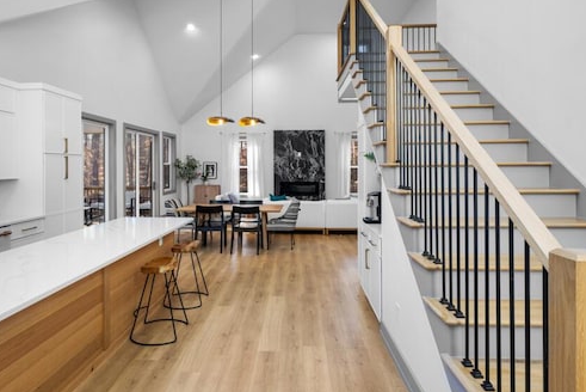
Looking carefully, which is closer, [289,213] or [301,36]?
[289,213]

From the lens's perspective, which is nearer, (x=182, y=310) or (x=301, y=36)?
(x=182, y=310)

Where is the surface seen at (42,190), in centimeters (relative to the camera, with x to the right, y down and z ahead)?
(-274, -6, 418)

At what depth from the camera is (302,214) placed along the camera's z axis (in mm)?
8559

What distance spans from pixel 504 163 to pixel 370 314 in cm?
188

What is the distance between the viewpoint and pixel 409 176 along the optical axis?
253 centimetres

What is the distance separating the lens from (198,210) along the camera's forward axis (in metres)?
6.59

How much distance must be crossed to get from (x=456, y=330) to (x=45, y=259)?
2.32m

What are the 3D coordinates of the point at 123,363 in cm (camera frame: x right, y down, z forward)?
(-123, 120, 285)

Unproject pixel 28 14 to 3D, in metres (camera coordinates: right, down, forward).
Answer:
(-2.69, -1.84, 3.79)

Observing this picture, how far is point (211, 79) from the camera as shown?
28.6 feet

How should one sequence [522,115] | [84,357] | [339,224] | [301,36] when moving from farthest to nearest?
1. [301,36]
2. [339,224]
3. [522,115]
4. [84,357]

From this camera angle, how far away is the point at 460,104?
3.63 metres

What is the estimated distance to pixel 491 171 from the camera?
4.30 ft

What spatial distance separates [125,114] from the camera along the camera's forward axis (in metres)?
6.87

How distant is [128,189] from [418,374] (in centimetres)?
631

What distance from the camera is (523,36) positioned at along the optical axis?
299cm

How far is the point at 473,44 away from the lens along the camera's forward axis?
3810 millimetres

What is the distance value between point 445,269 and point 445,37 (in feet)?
11.3

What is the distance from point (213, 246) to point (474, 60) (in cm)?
509

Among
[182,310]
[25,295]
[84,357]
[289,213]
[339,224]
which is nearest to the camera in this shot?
[25,295]

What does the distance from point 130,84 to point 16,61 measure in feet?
8.80

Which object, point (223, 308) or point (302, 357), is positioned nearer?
point (302, 357)
